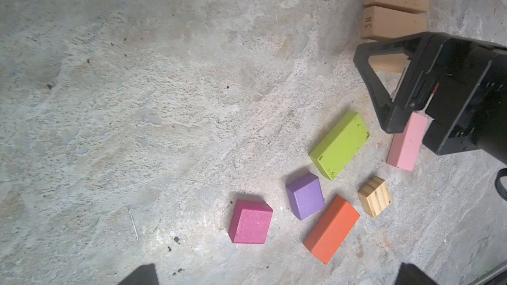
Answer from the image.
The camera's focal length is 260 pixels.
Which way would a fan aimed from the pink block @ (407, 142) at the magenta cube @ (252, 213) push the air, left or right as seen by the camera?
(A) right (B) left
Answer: (B) left
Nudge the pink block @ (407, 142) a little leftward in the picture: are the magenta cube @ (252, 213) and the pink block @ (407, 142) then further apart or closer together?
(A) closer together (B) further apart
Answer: (A) closer together
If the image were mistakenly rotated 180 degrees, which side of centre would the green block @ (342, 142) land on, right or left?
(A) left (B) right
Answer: (A) left
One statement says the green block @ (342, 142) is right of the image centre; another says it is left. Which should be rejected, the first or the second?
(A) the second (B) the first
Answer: (A) the second
